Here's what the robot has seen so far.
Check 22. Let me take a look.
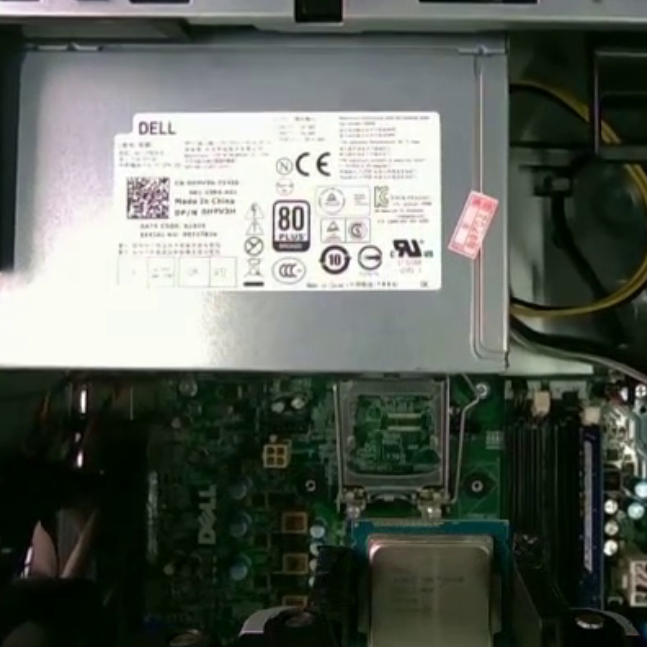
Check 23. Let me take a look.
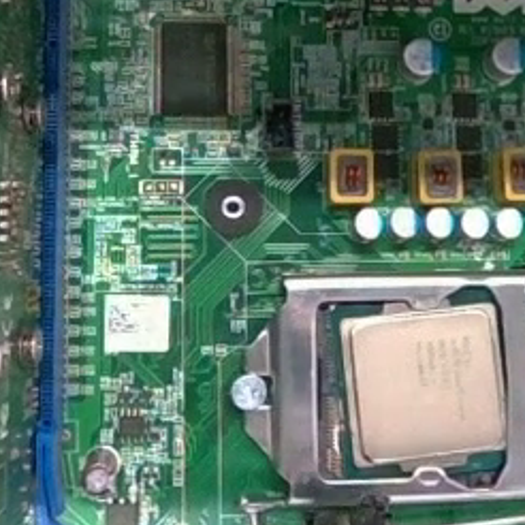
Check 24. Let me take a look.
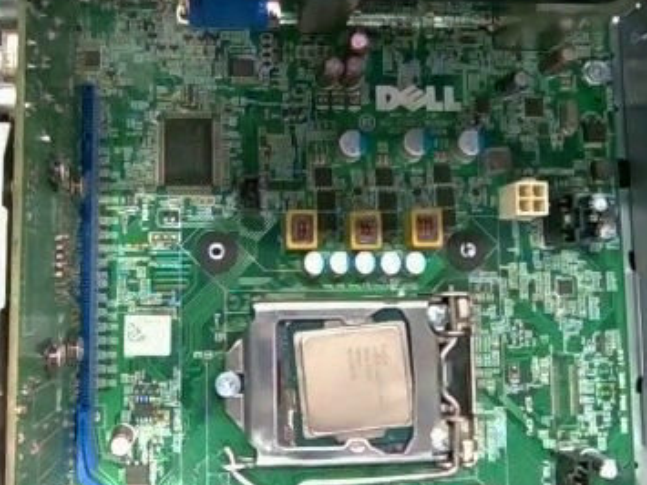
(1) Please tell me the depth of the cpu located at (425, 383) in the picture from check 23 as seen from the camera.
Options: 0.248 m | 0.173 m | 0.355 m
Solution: 0.173 m
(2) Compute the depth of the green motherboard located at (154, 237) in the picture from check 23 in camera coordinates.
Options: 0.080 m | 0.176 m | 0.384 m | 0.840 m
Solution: 0.176 m
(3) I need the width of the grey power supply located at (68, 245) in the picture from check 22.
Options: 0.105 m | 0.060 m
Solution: 0.105 m
